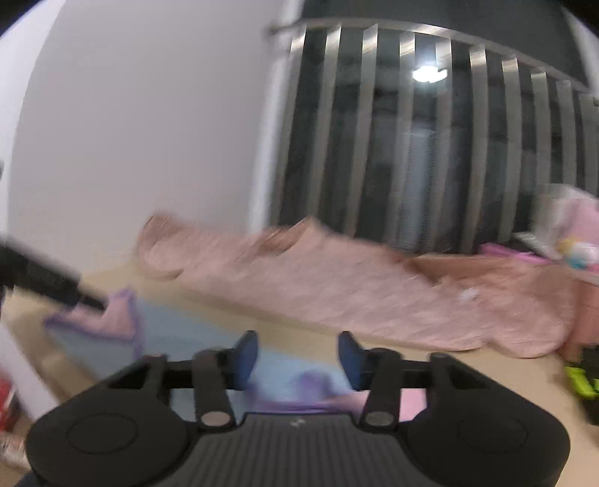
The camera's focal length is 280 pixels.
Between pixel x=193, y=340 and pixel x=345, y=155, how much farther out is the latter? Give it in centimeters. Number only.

62

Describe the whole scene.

A black two-fingered gripper is in the foreground, facing a light tan tabletop with pieces of blue, purple and pink cloth spread on it. A long, crumpled pinkish cloth lies further back, in front of a dark panel with vertical metallic bars. There is a plain pale wall on the left, part of a dark mechanical object at the left edge, and some colourful items at the right.

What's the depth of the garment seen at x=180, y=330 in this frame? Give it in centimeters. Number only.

30

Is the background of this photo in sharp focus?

No, the background looks blurry.

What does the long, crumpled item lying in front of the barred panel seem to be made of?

It seems to be made of soft, wrinkled fabric.

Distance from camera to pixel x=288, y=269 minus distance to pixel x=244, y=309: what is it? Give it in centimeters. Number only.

20

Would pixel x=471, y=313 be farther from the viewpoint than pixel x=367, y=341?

Yes

